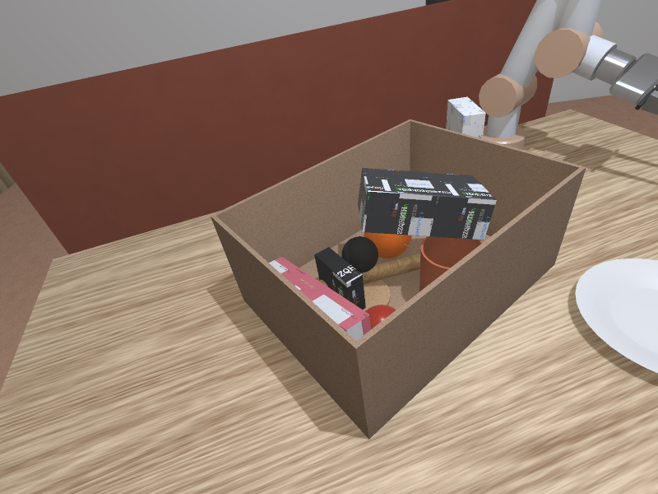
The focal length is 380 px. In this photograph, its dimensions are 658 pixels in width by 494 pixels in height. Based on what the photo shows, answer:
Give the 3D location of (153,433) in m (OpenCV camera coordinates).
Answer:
(-0.217, 0.230, 0.465)

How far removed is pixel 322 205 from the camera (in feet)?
2.075

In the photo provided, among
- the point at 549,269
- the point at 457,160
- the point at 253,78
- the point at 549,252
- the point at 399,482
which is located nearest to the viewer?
the point at 399,482

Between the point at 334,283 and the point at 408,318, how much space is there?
21.0cm

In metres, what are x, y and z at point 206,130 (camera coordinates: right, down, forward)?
(-0.270, -0.257, 0.834)

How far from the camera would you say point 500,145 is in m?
0.564

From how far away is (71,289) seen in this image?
2.318 ft

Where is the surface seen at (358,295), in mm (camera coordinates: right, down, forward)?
(42, 70, 542)

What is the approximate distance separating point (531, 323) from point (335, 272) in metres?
0.276

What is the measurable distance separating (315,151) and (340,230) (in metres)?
0.338

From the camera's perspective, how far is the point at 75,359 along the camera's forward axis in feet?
1.882

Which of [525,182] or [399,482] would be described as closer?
[399,482]

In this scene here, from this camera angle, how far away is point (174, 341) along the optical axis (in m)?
0.575

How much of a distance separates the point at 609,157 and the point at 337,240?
0.625m

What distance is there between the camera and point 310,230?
2.105 ft

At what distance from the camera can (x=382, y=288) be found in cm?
59.3

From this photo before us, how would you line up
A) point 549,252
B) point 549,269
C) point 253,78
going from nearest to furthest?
point 549,252 < point 549,269 < point 253,78

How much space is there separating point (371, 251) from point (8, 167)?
745 mm

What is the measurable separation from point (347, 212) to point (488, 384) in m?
0.357

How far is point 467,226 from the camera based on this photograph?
501 millimetres

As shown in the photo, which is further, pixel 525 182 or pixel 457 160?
pixel 457 160

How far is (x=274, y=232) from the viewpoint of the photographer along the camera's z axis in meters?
0.593

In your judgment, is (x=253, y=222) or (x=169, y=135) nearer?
(x=253, y=222)
